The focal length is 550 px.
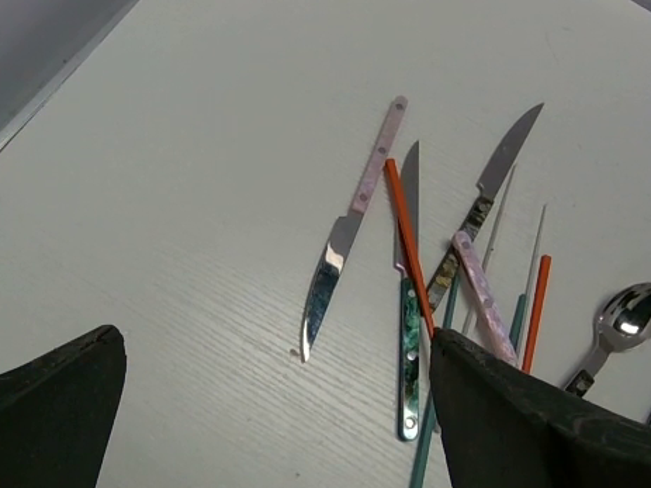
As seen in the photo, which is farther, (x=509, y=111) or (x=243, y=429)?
(x=509, y=111)

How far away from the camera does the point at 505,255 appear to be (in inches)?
17.39

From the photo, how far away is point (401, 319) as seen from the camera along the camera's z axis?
39.9 cm

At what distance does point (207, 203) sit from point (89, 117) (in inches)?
4.35

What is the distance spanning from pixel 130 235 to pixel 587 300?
0.352 metres

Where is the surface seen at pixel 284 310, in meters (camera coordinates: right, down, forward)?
(-0.029, 0.047, 0.385)

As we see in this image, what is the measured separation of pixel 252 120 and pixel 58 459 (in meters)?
0.360

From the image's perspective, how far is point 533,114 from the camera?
19.70 inches

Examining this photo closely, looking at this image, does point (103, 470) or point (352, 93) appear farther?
point (352, 93)

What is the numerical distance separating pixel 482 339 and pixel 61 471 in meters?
0.351

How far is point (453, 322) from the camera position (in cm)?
41.0

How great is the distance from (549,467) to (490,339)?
0.348 m

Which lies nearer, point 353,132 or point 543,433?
point 543,433

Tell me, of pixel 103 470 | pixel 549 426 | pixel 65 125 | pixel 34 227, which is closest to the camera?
pixel 549 426

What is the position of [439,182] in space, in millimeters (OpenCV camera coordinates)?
(91, -49, 452)

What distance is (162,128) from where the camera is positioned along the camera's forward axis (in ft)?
1.365

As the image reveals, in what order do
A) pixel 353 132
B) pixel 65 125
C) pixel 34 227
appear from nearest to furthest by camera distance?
1. pixel 34 227
2. pixel 65 125
3. pixel 353 132

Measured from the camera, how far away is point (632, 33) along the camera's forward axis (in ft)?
1.854

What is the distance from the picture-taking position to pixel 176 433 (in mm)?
340

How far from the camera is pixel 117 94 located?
0.418 m

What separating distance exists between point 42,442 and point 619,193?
0.504 metres

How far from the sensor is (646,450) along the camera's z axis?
2.67 inches

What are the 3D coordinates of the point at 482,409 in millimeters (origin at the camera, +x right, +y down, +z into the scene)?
(30, 32, 106)
